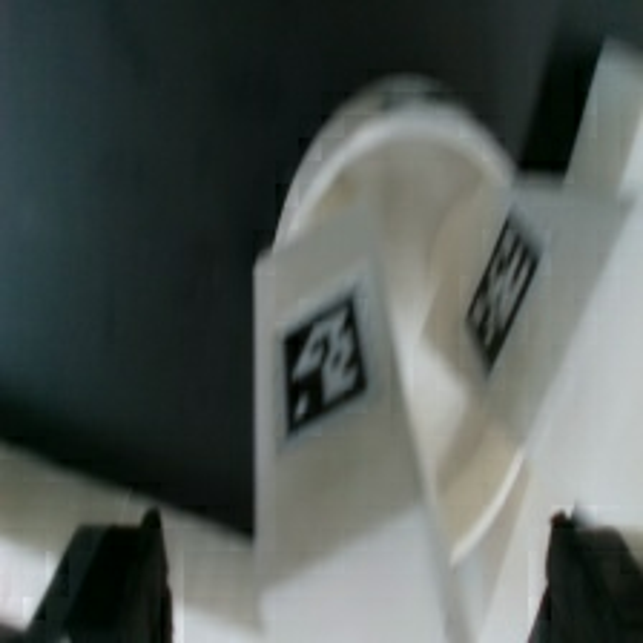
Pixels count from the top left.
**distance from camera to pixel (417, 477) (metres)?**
0.092 metres or so.

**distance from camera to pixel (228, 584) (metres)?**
0.195 metres or so.

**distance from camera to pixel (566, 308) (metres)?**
0.098 metres or so.

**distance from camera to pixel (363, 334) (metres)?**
0.114 metres or so.

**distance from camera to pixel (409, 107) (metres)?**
0.167 metres or so.

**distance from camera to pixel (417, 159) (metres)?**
0.168 metres or so.

